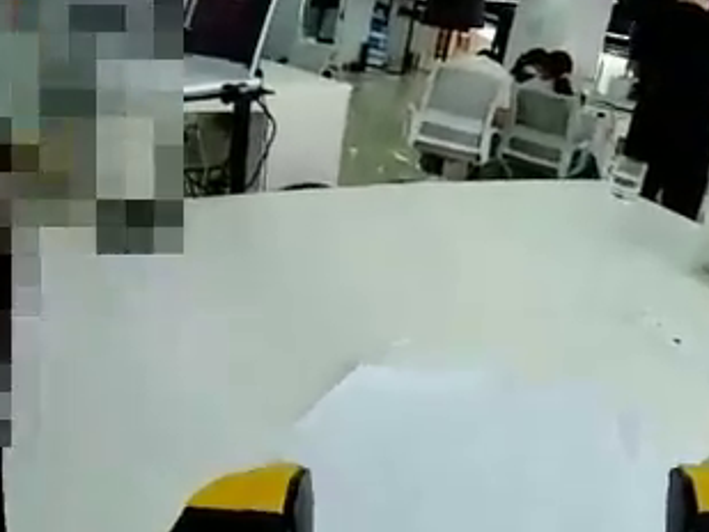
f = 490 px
- Which one is more distant from the lens: pixel (393, 58) or pixel (425, 113)?
(a) pixel (393, 58)
(b) pixel (425, 113)
- a
- Compute the norm of the vector from pixel (499, 161) to pixel (425, 113).
(a) 59 centimetres
(b) 32 centimetres
- a
- Who's farther from the camera here, pixel (439, 106) or pixel (448, 317)?
(a) pixel (448, 317)
(b) pixel (439, 106)
- b
